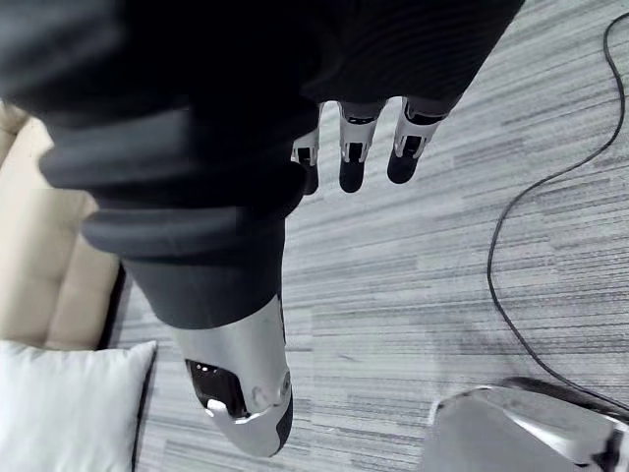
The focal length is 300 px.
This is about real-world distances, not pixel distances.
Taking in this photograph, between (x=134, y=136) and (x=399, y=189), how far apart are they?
743 millimetres

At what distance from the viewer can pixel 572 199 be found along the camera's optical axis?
55.1 centimetres

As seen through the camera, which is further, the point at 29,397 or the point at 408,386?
the point at 29,397

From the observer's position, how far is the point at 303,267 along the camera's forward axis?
79.1 cm

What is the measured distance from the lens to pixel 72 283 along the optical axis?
3.362 ft

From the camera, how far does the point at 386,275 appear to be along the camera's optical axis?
668mm

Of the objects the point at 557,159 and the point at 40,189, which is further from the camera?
the point at 40,189

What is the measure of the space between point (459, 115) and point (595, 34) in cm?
32.1

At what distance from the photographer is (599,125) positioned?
1.874 feet

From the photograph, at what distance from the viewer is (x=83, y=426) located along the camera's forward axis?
815 mm

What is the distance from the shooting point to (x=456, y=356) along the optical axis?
21.39 inches

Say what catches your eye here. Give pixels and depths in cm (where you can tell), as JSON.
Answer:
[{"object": "grey striped floor", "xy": [443, 286], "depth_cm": 60.0}, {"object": "white cushion", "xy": [66, 413], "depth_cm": 80.5}, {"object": "beige sofa", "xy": [39, 247]}]

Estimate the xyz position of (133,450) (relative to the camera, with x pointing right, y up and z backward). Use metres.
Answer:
(-0.505, -0.592, -0.857)

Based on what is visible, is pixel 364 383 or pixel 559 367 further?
pixel 364 383

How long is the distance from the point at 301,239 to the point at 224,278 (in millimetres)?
772

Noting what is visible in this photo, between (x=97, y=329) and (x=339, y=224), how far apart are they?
3.152 ft

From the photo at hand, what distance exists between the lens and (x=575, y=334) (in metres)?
0.475

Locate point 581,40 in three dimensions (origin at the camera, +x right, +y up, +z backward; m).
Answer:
(0.617, 0.464, -0.643)
